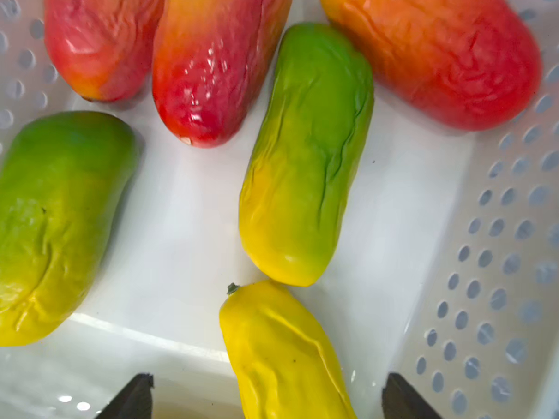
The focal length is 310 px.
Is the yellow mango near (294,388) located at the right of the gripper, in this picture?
Yes.

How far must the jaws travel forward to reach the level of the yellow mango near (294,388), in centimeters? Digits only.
3.6

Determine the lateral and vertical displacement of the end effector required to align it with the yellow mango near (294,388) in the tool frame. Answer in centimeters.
1.2 right / 4.8 down

